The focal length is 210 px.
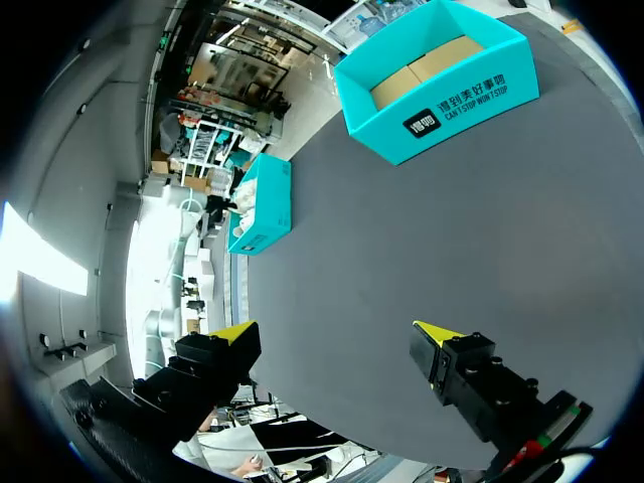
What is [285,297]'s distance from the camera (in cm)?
70.1

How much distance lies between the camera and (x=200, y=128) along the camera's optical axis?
252.6 cm

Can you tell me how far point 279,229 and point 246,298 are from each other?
0.549m

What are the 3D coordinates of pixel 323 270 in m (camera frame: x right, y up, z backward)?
(-0.034, -0.060, -0.561)

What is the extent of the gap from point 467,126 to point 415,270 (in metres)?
0.291

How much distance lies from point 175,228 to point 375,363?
0.841 metres

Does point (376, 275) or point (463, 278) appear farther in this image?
point (376, 275)

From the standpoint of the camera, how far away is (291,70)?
3587 mm

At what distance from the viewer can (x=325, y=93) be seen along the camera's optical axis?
226.6cm

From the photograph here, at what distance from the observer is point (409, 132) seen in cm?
31.7

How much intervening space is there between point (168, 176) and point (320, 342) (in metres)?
5.566

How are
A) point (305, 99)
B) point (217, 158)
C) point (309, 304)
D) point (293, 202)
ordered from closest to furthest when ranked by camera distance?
1. point (309, 304)
2. point (293, 202)
3. point (305, 99)
4. point (217, 158)

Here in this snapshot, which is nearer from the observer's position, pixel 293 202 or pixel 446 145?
pixel 446 145

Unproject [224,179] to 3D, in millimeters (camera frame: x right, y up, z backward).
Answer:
(-1659, 1019, -2729)

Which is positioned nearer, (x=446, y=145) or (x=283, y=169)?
(x=446, y=145)

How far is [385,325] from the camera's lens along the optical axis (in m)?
0.393

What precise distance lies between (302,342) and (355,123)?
1.966ft

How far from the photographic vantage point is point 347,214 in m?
0.515

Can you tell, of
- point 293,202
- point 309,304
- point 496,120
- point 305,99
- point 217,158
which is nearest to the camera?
point 496,120

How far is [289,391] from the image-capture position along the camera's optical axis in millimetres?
638

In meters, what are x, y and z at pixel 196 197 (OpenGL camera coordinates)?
(-0.553, 0.199, -0.691)

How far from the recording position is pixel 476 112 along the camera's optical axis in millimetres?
247

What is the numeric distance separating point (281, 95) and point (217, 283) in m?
3.744
